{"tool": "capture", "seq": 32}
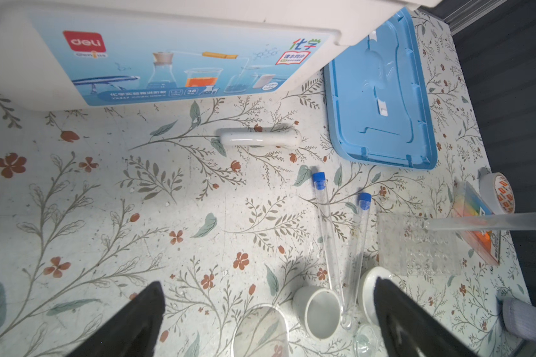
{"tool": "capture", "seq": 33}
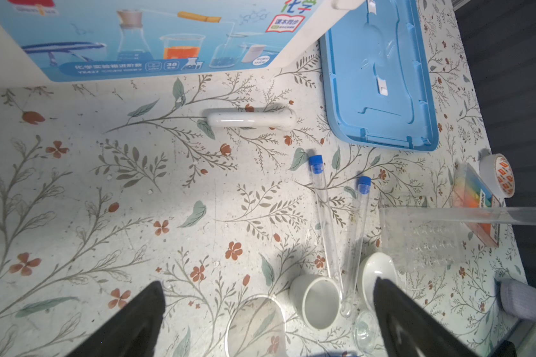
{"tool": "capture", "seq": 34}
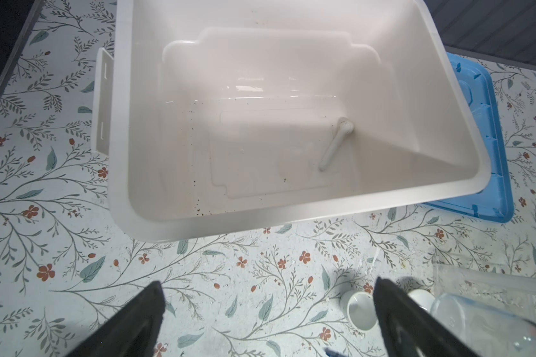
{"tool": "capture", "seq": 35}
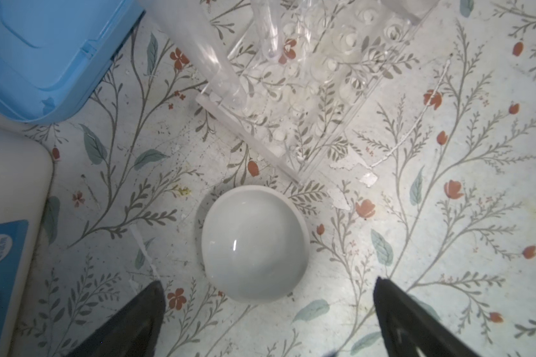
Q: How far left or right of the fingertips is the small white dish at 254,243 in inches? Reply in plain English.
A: 0.3 inches left, more or less.
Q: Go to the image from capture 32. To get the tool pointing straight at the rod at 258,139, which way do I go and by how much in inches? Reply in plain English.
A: Correction is 0.4 inches left and 0.3 inches up.
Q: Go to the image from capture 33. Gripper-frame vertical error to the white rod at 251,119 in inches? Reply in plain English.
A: About 1.2 inches up.
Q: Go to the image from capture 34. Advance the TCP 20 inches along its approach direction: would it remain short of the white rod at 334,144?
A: no
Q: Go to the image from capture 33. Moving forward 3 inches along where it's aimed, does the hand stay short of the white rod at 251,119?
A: yes
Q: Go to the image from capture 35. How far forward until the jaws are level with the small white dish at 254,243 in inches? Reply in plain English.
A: Roughly 1.8 inches ahead of the tips.
